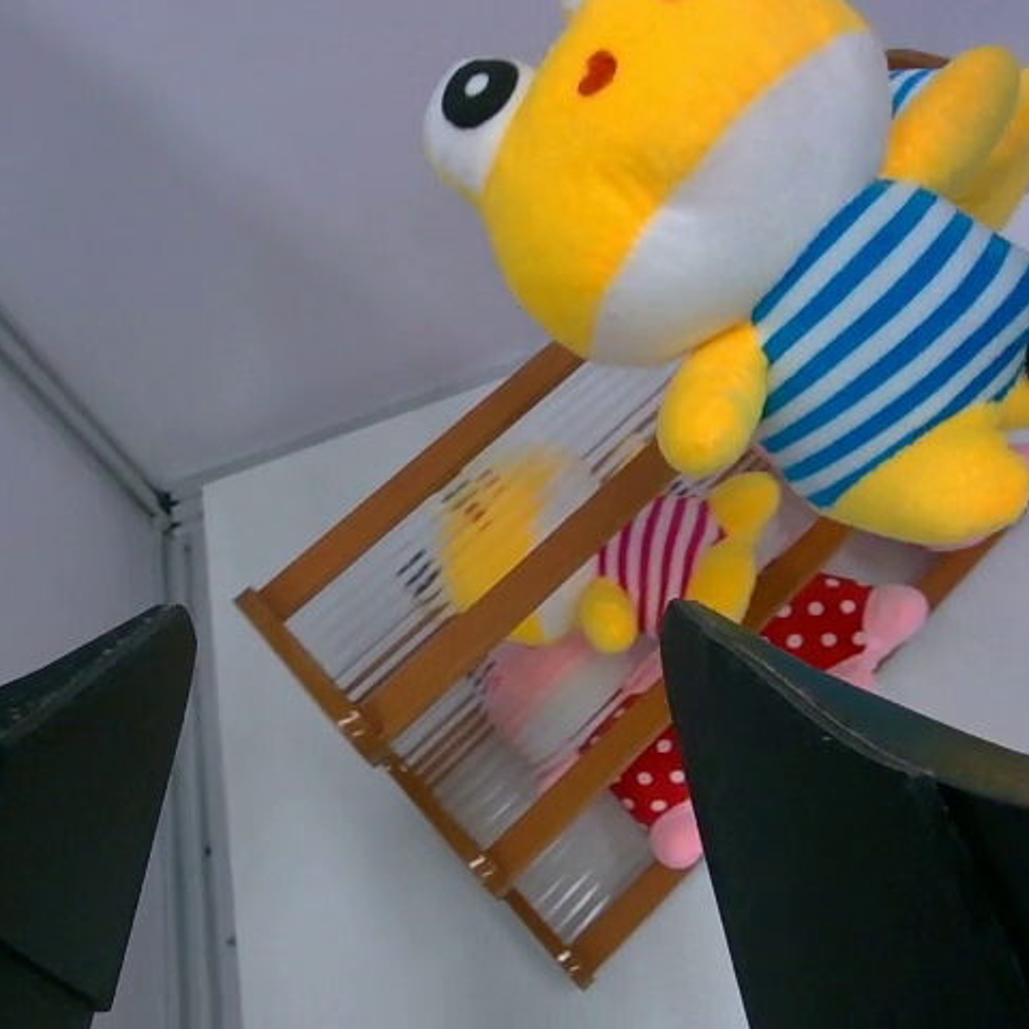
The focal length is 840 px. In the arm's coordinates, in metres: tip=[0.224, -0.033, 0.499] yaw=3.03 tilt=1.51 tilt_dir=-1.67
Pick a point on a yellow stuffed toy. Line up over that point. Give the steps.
Yellow stuffed toy: pixel (714, 191)
Spot straight below the gripper: (634, 991)
Offset right in the image ≈ 0.073 m
Offset up in the image ≈ 0.115 m
Image right, in the arm's axes = (cos(yaw), sin(yaw)) = (cos(3.03), sin(3.03)) = (-0.994, 0.111)
Image up, in the arm's axes = (-sin(yaw), cos(yaw)) = (-0.111, -0.994)
Move = offset right * image right + offset up * image up = 0.073 * (-0.994, 0.111) + 0.115 * (-0.111, -0.994) = (-0.085, -0.106) m
Target = tip + move = (0.224, -0.033) + (-0.085, -0.106) = (0.139, -0.139) m
Length of the move = sqrt((-0.085)^2 + (-0.106)^2) = 0.136 m
Already lined up (within 0.02 m)? 0.136 >= 0.02, so no
